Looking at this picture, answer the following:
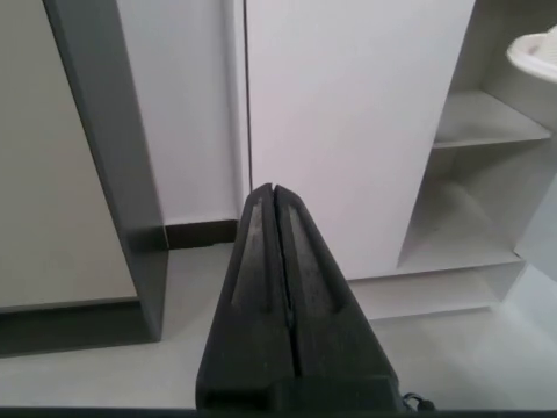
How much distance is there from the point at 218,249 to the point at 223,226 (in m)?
0.07

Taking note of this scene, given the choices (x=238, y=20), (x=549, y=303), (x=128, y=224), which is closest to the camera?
(x=238, y=20)

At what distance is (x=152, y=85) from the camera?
0.83m

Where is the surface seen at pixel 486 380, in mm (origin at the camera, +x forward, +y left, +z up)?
(822, -429, -355)

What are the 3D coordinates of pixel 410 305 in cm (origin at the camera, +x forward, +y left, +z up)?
(90.9, -30.2, -22.5)

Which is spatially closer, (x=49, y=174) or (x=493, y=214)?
(x=49, y=174)

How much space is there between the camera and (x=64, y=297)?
0.71 metres

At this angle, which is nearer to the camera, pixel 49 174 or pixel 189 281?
pixel 49 174

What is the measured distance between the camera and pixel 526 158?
808mm

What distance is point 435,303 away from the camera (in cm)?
91.6

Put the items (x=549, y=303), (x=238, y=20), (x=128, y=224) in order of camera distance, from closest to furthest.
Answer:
(x=238, y=20) → (x=128, y=224) → (x=549, y=303)

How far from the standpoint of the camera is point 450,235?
895mm

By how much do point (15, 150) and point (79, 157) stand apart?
0.09m

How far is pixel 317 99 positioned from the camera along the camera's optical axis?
1.826 feet

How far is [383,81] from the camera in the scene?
0.56 meters

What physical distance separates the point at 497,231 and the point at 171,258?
2.674 feet

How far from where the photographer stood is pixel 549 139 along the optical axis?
0.76 meters

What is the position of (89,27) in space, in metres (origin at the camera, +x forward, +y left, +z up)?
(0.571, 0.295, 0.284)

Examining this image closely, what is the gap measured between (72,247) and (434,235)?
2.490 ft

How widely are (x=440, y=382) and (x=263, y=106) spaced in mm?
670

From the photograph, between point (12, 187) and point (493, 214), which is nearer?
point (12, 187)

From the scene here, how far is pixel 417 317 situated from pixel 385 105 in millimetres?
557

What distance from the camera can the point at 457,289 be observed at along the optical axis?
93.6 cm
